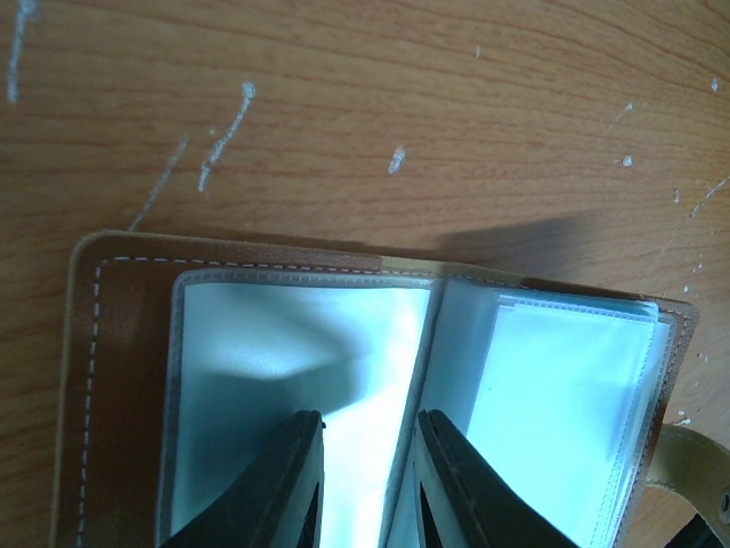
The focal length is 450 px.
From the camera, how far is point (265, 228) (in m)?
0.09

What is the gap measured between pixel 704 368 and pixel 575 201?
0.644 ft

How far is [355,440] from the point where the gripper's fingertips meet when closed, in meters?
0.01

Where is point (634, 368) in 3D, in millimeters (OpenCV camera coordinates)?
(78, 26, 126)

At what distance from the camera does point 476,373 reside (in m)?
0.10

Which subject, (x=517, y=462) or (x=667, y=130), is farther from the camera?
(x=667, y=130)

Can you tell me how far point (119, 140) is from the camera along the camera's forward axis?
0.07 meters

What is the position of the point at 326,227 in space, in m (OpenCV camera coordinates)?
(-0.007, -0.010, 0.093)

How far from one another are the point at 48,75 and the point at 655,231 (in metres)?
0.20

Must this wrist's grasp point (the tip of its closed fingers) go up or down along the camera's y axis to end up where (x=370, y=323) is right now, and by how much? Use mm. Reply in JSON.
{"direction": "up", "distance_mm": 24}

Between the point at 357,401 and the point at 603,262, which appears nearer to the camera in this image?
the point at 357,401

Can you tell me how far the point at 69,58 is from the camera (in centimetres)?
6.2

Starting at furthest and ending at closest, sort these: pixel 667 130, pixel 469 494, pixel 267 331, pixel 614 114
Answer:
pixel 667 130
pixel 614 114
pixel 267 331
pixel 469 494

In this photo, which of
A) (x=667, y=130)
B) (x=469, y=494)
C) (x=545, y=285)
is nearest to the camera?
(x=469, y=494)

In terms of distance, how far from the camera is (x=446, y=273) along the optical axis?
112 millimetres

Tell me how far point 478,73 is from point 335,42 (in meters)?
0.04

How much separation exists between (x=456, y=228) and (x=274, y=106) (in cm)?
5.6

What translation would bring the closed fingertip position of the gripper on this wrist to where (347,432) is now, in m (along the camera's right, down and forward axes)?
(-0.005, 0.002, 0.009)

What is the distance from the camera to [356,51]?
8.7 cm

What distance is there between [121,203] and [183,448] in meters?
0.04

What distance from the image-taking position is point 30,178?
6.3 cm

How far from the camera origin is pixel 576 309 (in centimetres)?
11.2

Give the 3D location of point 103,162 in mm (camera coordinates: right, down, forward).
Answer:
(-39, -17, 67)

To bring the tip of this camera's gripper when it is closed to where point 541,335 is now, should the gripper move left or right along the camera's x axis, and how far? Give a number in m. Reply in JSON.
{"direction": "right", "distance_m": 0.043}

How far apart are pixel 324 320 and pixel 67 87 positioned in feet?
0.19

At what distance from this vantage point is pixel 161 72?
0.07m

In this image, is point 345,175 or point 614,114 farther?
point 614,114
